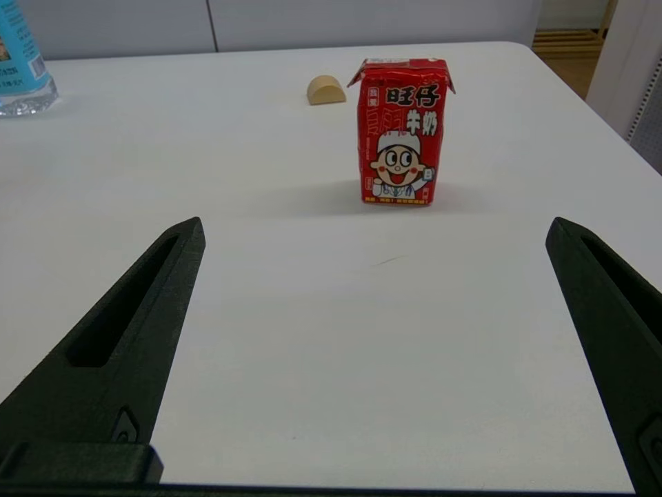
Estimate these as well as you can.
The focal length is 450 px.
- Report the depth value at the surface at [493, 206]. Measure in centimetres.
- 37.3 centimetres
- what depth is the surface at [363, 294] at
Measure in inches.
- 12.1 inches
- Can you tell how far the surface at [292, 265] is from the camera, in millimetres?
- 326 millimetres
